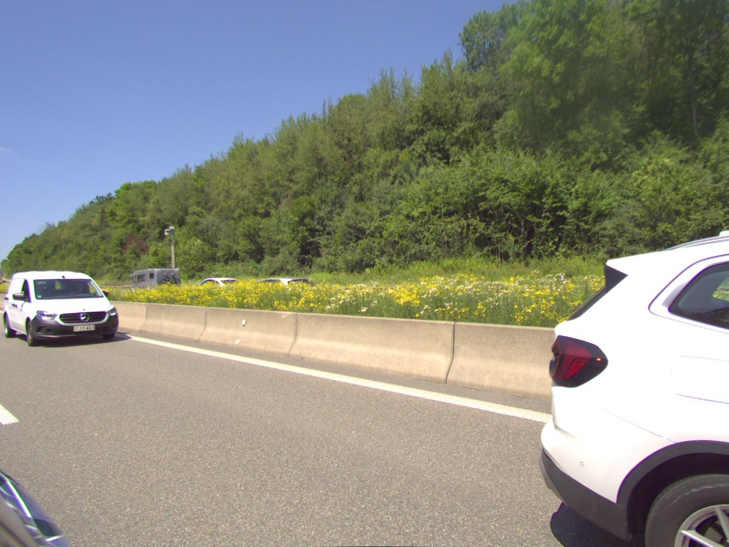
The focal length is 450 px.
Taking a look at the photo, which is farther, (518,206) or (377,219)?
(377,219)

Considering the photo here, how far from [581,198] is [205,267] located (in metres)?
52.7

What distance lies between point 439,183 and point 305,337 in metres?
32.6

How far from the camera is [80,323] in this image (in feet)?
39.9

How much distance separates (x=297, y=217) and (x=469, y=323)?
47022 mm

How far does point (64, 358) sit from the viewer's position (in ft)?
30.7

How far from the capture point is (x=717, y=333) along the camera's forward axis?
2846 mm

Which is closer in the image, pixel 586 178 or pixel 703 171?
pixel 703 171

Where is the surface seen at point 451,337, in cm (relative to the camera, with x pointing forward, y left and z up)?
(631, -121, -87)

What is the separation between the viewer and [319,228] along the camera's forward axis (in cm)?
5159

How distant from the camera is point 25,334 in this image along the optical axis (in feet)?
38.1

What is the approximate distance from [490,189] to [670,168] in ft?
39.4

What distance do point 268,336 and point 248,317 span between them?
866 mm

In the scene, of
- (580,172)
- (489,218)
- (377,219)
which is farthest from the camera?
(377,219)

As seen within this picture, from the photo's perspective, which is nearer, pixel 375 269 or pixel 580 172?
pixel 580 172

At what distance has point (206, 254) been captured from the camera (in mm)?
66817

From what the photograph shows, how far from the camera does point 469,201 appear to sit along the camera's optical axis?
35.7 m

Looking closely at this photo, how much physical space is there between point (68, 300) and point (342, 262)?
3169cm

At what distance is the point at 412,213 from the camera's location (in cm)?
4023

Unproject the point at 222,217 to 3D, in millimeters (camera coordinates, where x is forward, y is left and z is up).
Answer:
(75395, 23291, 8887)

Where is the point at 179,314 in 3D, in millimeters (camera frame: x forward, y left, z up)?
(11980, 4792, -1045)

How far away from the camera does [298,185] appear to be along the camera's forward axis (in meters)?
74.1

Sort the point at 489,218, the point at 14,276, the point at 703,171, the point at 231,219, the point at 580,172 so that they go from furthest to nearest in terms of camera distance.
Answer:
the point at 231,219 > the point at 489,218 > the point at 580,172 > the point at 703,171 > the point at 14,276
